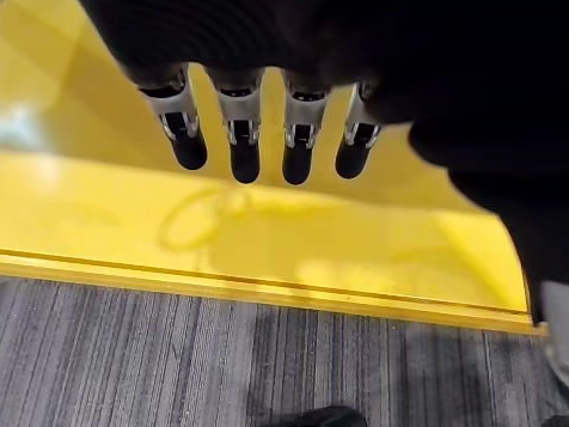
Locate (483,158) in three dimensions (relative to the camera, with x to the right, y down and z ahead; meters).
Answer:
(0.031, -0.008, 0.062)

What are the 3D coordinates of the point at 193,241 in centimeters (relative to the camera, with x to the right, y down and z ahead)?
(-9.5, 2.9, 38.2)

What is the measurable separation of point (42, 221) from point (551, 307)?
409 mm

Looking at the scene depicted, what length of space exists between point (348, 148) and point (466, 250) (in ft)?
0.969

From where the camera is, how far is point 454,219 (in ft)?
1.340

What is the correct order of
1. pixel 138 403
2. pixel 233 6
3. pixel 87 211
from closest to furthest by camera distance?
pixel 233 6, pixel 87 211, pixel 138 403

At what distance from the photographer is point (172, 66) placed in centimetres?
9.6

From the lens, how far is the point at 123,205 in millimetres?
380

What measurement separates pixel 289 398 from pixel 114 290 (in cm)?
33.8

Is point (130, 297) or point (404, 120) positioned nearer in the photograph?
point (404, 120)

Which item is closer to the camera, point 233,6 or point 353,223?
point 233,6

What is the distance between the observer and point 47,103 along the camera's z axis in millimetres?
417

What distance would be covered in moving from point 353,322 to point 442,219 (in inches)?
11.11

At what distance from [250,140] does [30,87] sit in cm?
40.0

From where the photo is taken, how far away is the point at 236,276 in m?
0.374

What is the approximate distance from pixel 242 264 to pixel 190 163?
0.738 feet

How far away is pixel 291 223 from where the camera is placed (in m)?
0.401

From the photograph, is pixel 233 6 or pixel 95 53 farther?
pixel 95 53

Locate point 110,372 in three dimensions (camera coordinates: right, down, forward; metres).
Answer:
(-0.273, 0.250, 0.552)

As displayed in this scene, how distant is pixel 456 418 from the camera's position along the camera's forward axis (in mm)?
575

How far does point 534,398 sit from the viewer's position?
0.598 metres

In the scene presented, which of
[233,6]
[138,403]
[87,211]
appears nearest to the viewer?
[233,6]

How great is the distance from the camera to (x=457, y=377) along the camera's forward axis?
0.600 meters
